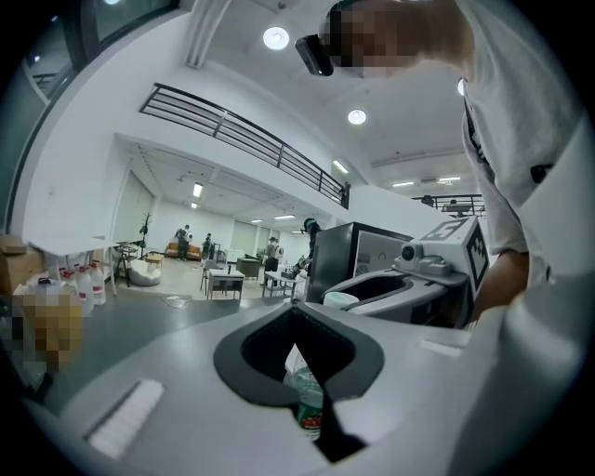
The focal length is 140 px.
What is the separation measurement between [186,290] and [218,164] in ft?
9.598

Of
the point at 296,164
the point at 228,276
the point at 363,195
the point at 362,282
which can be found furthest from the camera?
the point at 363,195

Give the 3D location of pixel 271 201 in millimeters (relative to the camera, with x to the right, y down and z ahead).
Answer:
(-686, -1048, 4419)

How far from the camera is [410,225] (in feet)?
10.936

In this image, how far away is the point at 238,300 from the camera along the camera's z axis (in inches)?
98.04

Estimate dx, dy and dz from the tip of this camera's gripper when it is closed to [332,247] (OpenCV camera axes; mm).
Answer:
(145, 2, 421)

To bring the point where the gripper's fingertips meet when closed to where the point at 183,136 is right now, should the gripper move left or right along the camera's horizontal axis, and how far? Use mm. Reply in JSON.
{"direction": "left", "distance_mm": 1865}

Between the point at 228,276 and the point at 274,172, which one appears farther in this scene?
the point at 274,172

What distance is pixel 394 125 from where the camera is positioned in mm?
3596

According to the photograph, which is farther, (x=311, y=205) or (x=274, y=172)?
(x=311, y=205)

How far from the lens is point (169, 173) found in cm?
301.1

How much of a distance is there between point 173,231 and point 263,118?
6024mm

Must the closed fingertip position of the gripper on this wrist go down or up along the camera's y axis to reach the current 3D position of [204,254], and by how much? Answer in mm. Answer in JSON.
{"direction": "down", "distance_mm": 887}

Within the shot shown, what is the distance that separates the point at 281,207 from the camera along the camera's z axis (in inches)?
190.03

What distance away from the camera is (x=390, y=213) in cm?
384.2

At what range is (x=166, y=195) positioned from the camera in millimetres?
4912

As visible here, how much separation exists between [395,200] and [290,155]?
11.401ft

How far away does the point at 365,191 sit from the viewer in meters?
4.631

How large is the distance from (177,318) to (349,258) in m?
2.208

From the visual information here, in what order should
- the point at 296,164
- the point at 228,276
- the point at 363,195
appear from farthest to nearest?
the point at 363,195
the point at 296,164
the point at 228,276

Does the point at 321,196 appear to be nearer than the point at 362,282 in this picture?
No

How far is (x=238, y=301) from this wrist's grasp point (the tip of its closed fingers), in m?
2.863

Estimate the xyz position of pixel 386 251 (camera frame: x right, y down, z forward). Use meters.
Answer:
(0.493, 0.095, 0.657)

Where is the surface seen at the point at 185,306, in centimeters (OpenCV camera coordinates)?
(-168.7, 114.4, 172.4)

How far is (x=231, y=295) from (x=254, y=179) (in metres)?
2.524

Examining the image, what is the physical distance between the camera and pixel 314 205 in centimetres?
382.1

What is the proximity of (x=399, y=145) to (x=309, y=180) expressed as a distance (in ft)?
14.540
